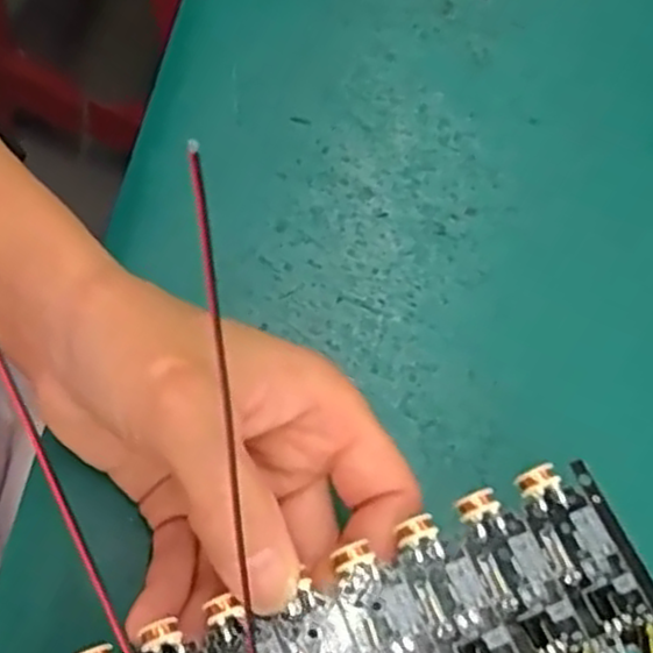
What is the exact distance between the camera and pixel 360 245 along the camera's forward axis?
0.278m

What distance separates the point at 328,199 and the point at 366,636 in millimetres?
147

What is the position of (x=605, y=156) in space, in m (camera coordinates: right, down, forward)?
(0.090, -0.055, 0.303)

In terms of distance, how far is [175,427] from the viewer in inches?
7.21

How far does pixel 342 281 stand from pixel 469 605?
0.115 meters

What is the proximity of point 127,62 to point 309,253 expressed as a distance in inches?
39.09

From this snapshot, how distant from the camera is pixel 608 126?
0.307m

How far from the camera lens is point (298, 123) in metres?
0.294

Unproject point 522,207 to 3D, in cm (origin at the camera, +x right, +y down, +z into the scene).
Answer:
(6.1, -3.8, 29.1)

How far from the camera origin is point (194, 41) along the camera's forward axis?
30.1 cm

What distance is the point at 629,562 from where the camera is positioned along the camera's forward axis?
0.200m

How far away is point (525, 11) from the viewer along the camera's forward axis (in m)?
0.323

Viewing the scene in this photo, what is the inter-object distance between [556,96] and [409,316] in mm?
98

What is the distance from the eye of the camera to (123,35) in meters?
1.147

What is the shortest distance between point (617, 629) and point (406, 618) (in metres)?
0.045

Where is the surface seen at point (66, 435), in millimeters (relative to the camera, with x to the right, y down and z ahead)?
(-71, 30, 222)

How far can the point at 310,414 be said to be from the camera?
20.7 centimetres
